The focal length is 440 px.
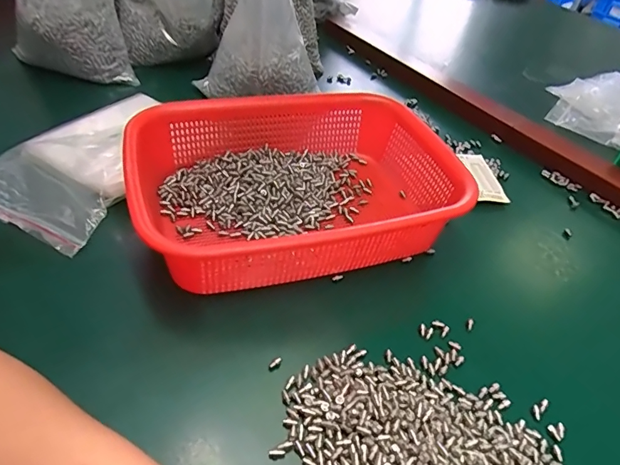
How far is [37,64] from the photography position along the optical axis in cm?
62.9

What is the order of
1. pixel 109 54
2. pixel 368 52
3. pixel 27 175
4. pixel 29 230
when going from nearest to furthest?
1. pixel 29 230
2. pixel 27 175
3. pixel 109 54
4. pixel 368 52

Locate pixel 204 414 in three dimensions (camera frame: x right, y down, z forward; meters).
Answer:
(-0.102, 0.175, 0.427)

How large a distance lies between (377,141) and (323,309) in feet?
0.672

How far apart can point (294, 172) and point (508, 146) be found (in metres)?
0.305

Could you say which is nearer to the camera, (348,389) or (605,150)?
(348,389)

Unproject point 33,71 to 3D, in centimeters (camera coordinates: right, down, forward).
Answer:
(-39.7, -23.2, 63.7)

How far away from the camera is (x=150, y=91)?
66.2 cm

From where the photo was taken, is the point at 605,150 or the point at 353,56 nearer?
the point at 605,150

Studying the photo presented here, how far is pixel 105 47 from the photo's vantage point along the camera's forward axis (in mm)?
570

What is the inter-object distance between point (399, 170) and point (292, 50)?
0.192 meters

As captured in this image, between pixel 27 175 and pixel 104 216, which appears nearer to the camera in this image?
pixel 104 216

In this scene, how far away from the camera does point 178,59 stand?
2.115 ft

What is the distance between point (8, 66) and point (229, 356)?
1.810 ft

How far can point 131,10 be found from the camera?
0.590 meters

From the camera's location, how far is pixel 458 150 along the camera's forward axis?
55.7 centimetres

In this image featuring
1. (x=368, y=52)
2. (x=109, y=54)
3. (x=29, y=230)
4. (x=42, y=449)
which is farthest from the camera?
(x=368, y=52)

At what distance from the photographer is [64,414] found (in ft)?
0.775

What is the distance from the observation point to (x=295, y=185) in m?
0.455

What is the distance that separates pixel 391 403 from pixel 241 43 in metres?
0.417

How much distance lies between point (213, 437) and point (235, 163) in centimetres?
27.2

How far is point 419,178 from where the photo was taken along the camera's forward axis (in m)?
0.483

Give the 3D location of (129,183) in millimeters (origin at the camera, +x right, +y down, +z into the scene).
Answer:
(-138, -38, 338)
